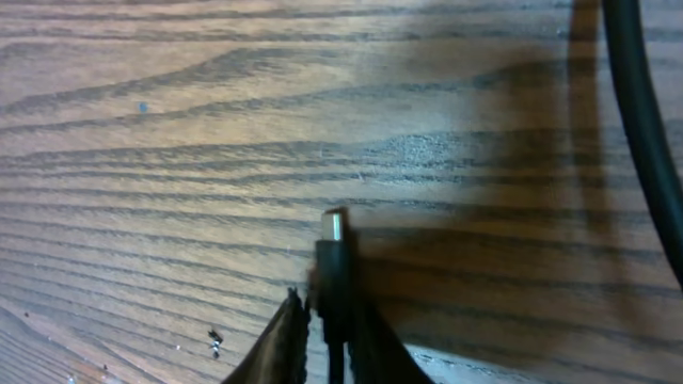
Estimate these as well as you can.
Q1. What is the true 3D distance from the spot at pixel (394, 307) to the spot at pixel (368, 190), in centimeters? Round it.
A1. 3 centimeters

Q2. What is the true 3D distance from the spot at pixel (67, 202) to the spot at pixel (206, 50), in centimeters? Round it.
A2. 9 centimeters

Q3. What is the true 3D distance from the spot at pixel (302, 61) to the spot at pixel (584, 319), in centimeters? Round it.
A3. 9 centimeters

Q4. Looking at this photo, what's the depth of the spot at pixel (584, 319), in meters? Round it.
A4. 0.08 meters

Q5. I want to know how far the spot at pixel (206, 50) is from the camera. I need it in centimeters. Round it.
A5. 10 centimeters

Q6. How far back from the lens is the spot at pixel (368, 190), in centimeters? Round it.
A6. 9 centimeters

